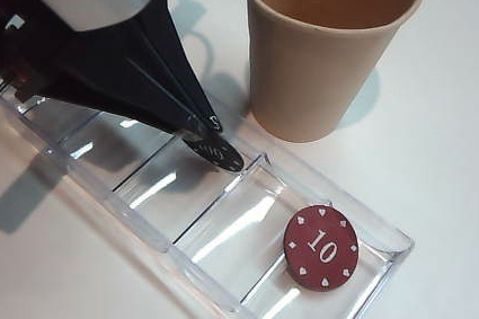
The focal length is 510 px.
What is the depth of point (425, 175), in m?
0.273
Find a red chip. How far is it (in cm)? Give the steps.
Location: (320, 238)
Edges: (321, 205), (321, 290)
Size in the image = 290 − 205 = 85 px
Real size ≈ 3.8 cm
Distance from the camera = focal length × real size / size in the image = 510 × 3.8 / 85 = 22.8 cm
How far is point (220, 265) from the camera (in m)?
0.243
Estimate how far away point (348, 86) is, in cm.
23.7
